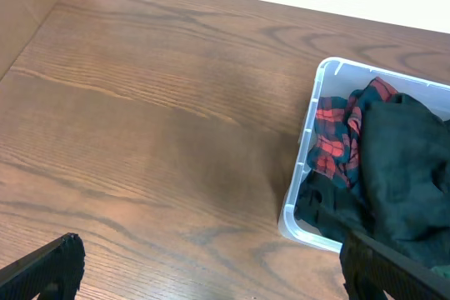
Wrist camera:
fingertips to the plaid at pixel (x=333, y=154), forward component along the approach axis only?
Answer: 24.0 cm in the pointing direction.
sideways move needed to align with the plaid at pixel (x=333, y=154)?
Answer: Just about 16.4 cm right.
